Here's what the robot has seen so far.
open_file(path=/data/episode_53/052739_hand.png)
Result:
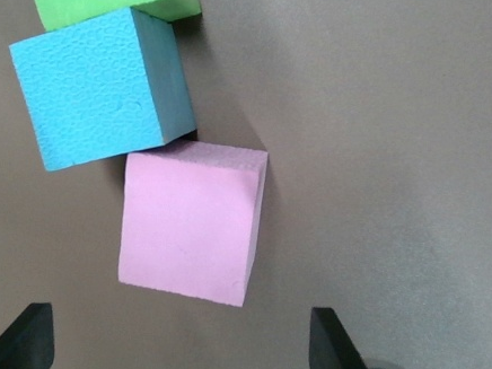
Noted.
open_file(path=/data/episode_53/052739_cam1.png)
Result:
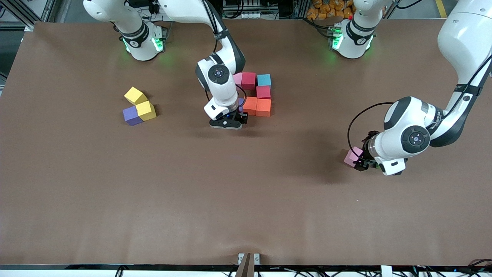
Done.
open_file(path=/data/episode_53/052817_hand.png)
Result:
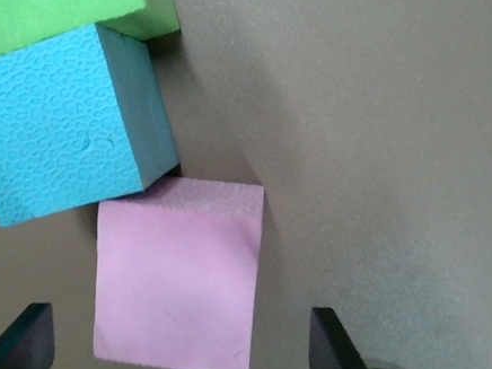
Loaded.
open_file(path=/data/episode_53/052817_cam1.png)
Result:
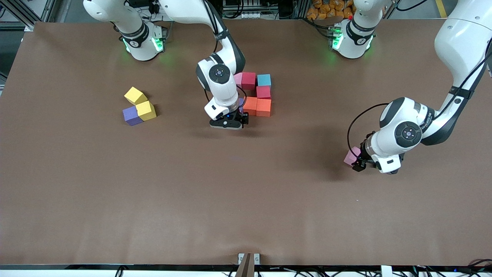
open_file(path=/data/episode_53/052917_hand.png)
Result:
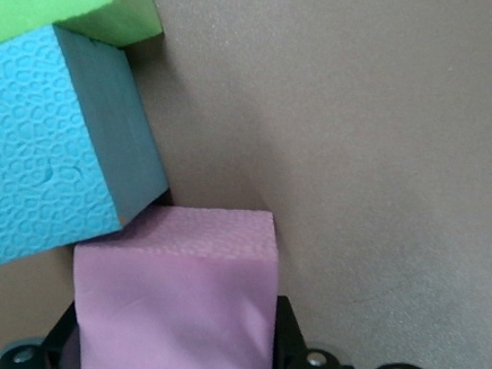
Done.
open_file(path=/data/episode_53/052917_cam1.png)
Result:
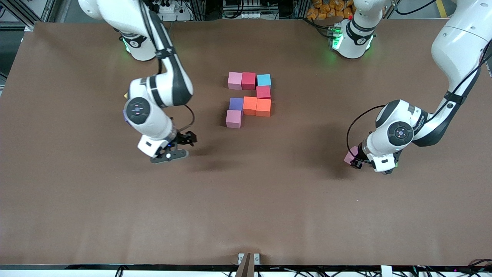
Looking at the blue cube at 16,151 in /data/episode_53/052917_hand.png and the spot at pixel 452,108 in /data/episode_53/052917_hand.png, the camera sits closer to the blue cube at 16,151 in /data/episode_53/052917_hand.png.
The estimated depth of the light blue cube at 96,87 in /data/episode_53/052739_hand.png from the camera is one hundred eighty-two millimetres.
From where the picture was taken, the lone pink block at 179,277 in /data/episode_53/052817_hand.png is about one hundred fifty-seven millimetres away.
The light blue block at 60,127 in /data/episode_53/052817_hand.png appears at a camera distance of one hundred forty-six millimetres.
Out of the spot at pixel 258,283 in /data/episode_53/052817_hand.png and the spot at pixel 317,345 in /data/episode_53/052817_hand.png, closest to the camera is the spot at pixel 317,345 in /data/episode_53/052817_hand.png.
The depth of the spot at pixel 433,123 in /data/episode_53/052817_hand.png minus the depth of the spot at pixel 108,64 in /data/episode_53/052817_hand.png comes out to fifty-eight millimetres.
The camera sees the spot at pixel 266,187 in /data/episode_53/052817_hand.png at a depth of two hundred ten millimetres.
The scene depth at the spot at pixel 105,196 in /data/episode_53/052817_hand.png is one hundred fifty-one millimetres.
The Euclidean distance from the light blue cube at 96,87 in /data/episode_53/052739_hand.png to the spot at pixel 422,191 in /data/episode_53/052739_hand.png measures one hundred seventy-three millimetres.
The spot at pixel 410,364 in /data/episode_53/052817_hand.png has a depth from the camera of two hundred twenty-seven millimetres.
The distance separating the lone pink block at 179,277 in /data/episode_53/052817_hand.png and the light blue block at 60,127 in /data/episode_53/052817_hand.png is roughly sixty-eight millimetres.
